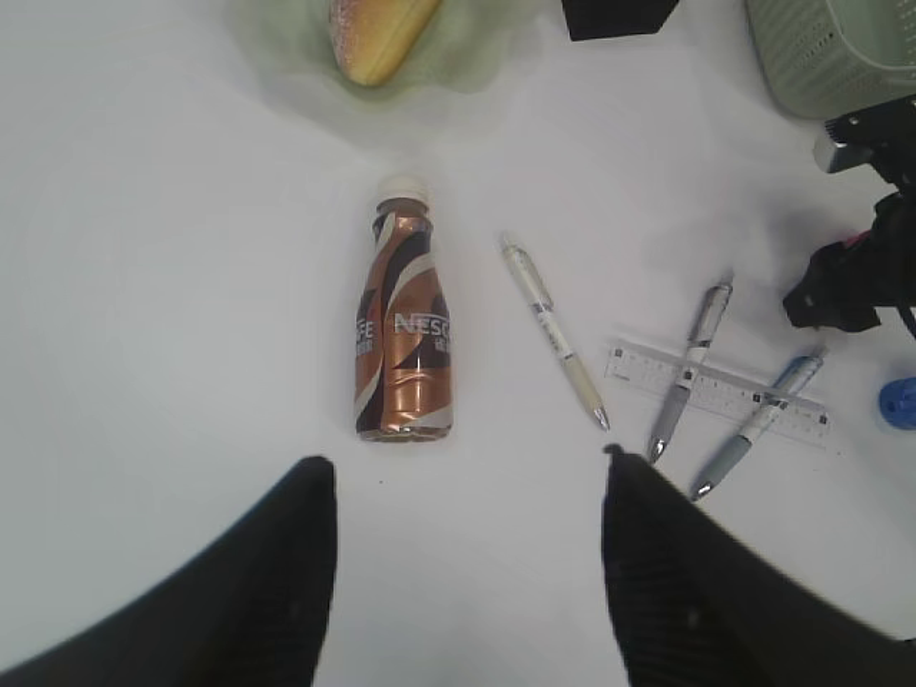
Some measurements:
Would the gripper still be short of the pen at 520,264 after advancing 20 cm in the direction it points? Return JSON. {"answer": true}
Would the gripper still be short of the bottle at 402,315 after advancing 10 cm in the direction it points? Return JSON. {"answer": true}
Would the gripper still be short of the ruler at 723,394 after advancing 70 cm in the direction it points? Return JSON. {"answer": false}
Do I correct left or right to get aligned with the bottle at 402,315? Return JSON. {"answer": "left"}
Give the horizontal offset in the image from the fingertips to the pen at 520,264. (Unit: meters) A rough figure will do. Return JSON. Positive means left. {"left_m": -0.04}
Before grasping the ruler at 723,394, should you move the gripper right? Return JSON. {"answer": true}
